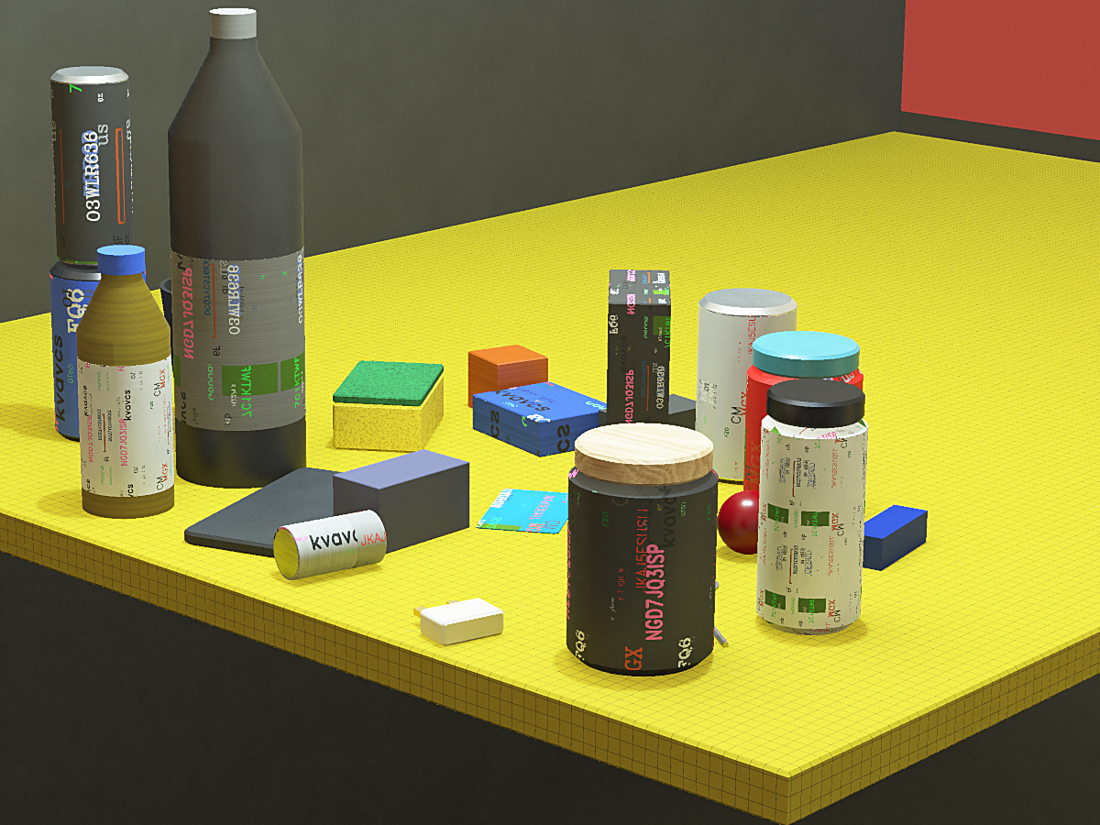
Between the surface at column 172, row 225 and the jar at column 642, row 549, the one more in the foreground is the jar at column 642, row 549.
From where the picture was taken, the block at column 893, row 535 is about 178 centimetres away.
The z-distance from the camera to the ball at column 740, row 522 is 178 centimetres.
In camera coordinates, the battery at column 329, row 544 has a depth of 174 centimetres.
